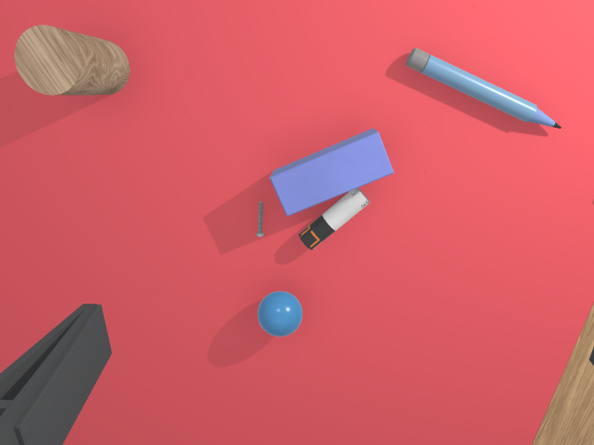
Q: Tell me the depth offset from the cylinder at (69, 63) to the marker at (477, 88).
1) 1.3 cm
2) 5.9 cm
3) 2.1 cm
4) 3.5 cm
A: 2)
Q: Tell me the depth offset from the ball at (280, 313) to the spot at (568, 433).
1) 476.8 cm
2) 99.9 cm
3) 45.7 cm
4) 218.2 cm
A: 2)
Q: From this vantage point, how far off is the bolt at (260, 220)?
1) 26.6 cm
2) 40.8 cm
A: 2)
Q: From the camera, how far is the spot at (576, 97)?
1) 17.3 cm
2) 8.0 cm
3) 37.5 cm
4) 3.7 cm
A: 3)
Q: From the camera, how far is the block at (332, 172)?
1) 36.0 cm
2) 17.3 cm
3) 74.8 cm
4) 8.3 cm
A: 1)
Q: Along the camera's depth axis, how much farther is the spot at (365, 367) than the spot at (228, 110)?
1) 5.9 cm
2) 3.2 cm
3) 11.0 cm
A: 1)
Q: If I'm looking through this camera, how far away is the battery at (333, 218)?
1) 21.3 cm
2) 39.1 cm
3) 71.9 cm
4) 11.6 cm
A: 2)
